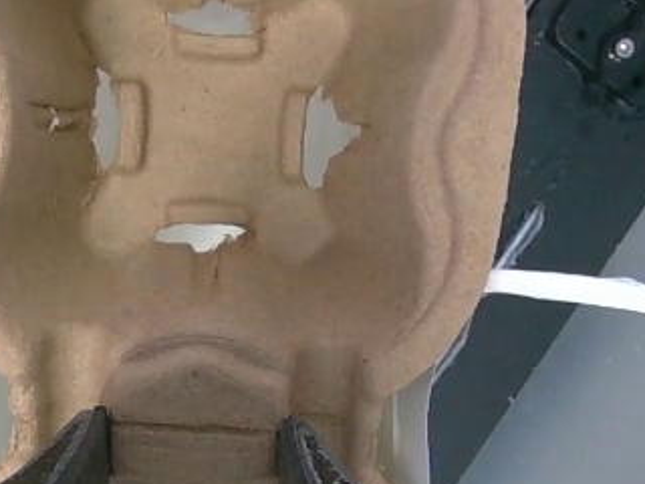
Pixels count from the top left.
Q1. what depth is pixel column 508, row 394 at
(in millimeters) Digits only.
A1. 448

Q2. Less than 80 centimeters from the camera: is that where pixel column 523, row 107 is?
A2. Yep

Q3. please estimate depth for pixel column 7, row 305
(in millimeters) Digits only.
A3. 136

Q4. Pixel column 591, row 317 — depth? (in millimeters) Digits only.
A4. 457

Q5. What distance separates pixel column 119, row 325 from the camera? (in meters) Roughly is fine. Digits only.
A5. 0.14

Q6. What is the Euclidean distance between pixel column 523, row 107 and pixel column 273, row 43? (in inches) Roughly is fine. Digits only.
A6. 12

